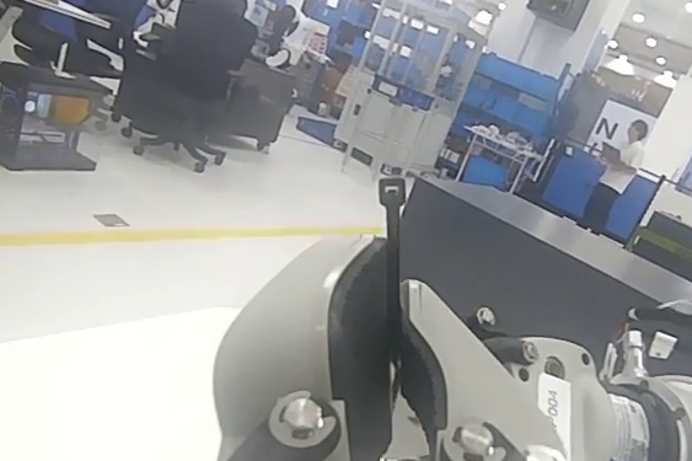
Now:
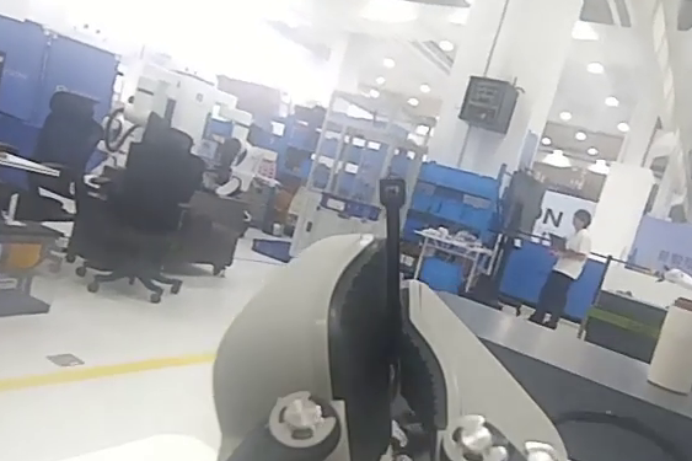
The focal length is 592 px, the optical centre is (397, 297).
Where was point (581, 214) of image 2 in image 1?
[638, 125]
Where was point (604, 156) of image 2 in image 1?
[672, 68]
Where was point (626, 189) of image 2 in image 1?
[690, 107]
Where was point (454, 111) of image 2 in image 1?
out of view
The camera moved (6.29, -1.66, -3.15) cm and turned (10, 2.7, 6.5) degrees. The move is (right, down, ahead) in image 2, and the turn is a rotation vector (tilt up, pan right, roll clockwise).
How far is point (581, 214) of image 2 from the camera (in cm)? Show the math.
Match in image 1: (638, 125)
Lens distortion: small
Without the rotation = (638, 125) rotated by (-10, -2.7, -6.5) degrees = (584, 211)
Parallax in x = 584 − 581 = 3 px, too small to triangulate
Depth ≈ 728.2 cm
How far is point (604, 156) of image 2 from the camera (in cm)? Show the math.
Match in image 1: (672, 68)
Lens distortion: small
Without the rotation = (672, 68) rotated by (-10, -2.7, -6.5) degrees = (606, 158)
Parallax in x = 606 − 604 = 2 px, too small to triangulate
Depth ≈ 806.2 cm
